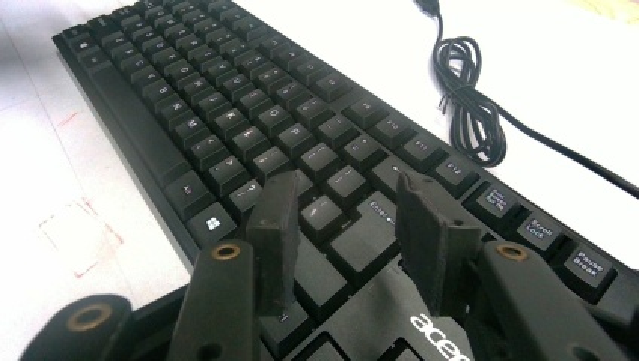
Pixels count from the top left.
Q1. What's the depth of point (437,254) in this frame? Give it in metres. Leave out the unit.
A1. 0.072

Q2. What's the depth of point (487,259) in this frame? Give it in metres. Leave out the unit.
A2. 0.065

Q3. What's the depth of point (369,309) in this frame? Give it in metres. Leave out the unit.
A3. 0.120

Q4. What's the depth of point (490,306) in this frame? Give it in metres. Leave out the unit.
A4. 0.063

Q5. What's the depth of point (448,236) in this frame? Give it in metres. Leave out the unit.
A5. 0.070

Q6. What's the depth of point (493,279) in this frame? Give it in metres. Leave out the unit.
A6. 0.061

